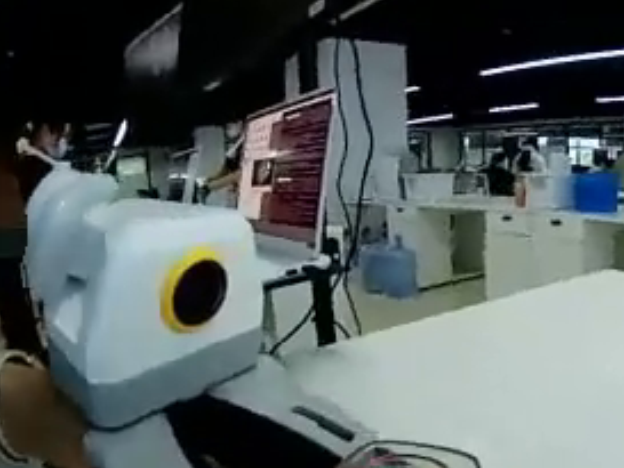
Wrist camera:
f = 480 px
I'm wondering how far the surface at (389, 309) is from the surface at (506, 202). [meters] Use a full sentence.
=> As the crow flies, the surface at (506, 202) to the surface at (389, 309) is 1.167 m.
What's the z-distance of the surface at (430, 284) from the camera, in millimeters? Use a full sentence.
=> The estimated depth of the surface at (430, 284) from the camera is 3935 mm.
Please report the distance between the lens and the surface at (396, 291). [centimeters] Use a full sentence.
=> Looking through the camera, the surface at (396, 291) is about 376.4 cm away.
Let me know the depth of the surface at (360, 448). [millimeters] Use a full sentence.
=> The z-distance from the camera to the surface at (360, 448) is 156 mm.
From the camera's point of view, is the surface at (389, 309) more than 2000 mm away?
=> yes
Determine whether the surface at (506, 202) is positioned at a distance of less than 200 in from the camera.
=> yes
